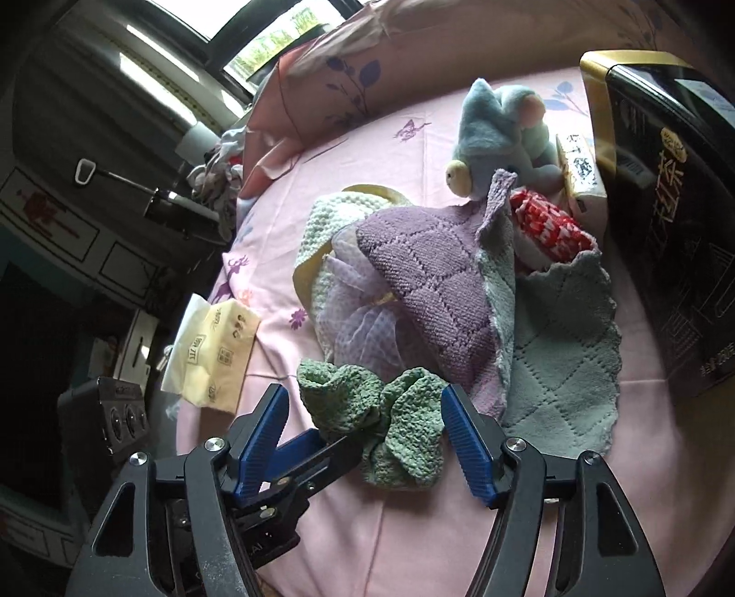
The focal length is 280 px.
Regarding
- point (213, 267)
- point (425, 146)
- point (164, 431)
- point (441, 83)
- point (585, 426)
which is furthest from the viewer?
point (213, 267)

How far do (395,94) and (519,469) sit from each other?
532 mm

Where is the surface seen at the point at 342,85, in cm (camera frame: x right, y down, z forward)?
(-4.2, -42.1, 39.4)

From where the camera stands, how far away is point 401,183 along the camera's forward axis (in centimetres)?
27.4

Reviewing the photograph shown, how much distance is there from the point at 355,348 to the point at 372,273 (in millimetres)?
43

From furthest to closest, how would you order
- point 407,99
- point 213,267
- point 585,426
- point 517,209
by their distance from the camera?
point 213,267
point 407,99
point 517,209
point 585,426

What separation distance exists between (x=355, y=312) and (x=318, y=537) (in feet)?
0.524

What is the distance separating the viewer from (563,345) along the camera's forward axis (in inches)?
4.87

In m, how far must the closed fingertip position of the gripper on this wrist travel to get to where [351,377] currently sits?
0.018

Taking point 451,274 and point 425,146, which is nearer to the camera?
point 451,274

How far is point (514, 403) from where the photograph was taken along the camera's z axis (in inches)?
5.19

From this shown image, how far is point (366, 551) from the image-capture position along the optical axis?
131 millimetres

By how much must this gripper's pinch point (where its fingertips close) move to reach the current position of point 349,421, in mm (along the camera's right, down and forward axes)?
(-9, 19, 10)

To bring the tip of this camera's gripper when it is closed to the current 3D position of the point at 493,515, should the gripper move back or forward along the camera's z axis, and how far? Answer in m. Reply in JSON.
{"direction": "back", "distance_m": 0.019}

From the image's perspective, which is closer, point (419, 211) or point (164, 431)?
point (419, 211)

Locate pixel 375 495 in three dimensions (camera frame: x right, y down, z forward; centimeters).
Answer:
(0.7, 11.3, 15.0)

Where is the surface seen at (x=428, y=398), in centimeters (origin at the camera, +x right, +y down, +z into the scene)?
(3.1, 4.1, 13.3)

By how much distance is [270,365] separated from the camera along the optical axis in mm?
268

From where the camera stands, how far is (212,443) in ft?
0.240

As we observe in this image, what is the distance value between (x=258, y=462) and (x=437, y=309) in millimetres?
107

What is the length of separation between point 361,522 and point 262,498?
0.081 metres

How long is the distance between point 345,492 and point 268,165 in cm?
54.9

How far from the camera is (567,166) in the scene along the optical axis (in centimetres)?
12.0

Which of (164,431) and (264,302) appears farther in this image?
(164,431)

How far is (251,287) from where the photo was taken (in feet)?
1.147

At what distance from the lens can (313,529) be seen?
15.5 centimetres

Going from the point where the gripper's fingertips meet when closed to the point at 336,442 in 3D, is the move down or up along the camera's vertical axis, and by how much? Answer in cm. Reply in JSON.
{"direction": "down", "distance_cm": 3.0}
